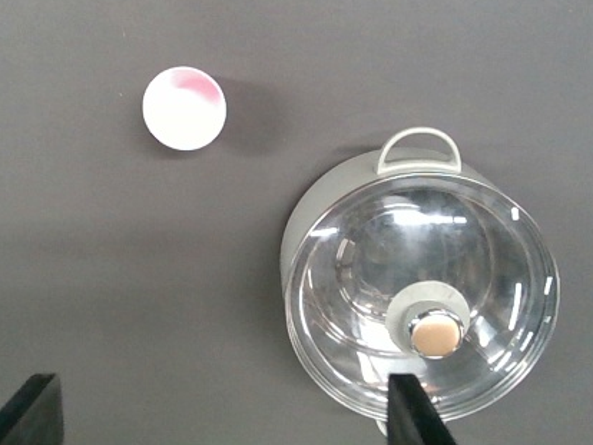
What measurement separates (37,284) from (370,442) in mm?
445

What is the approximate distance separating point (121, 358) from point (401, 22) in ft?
1.626

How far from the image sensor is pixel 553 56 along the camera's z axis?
0.577 meters

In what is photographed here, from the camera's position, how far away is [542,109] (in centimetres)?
59.2

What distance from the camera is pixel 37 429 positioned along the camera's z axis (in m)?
0.133

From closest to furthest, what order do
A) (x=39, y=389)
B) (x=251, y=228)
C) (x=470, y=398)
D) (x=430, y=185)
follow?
(x=39, y=389), (x=430, y=185), (x=470, y=398), (x=251, y=228)

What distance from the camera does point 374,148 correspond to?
1.964 feet

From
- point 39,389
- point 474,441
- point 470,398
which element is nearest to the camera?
point 39,389

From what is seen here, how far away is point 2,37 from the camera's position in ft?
1.811

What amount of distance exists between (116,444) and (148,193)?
0.330 meters

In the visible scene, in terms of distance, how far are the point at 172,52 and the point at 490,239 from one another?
14.52 inches

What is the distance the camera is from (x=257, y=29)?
560mm

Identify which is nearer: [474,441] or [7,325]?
[7,325]

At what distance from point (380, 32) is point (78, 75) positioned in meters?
0.320

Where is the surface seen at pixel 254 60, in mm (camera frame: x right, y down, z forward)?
(-45, -169, 569)

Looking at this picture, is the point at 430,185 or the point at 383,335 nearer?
the point at 430,185

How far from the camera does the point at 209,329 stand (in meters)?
0.652

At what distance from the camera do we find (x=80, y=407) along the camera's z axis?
67.7cm

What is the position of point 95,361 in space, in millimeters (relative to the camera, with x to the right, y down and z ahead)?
(-244, 168, 660)

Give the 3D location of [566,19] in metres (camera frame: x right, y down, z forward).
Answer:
(0.269, -0.205, 0.567)

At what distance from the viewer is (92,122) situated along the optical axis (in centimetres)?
58.1

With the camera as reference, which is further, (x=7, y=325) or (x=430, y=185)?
(x=7, y=325)

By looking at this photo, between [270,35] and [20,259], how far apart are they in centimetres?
38.2
